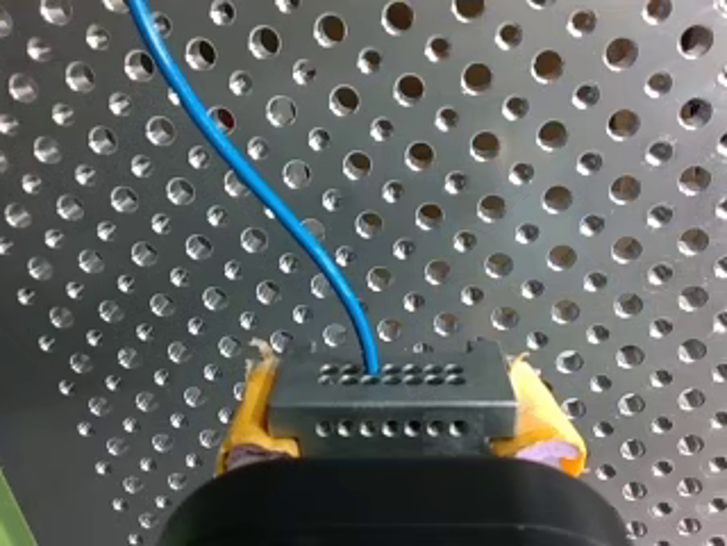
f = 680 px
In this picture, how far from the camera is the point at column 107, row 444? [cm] 28.2 cm from the camera.
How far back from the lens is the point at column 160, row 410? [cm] Close to 27.1 cm.
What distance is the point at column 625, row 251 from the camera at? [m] 0.221 m from the camera.
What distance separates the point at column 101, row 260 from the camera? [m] Approximately 0.249 m.
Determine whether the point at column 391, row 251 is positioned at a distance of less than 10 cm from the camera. No.
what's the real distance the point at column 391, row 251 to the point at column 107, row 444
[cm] About 14.8 cm apart.
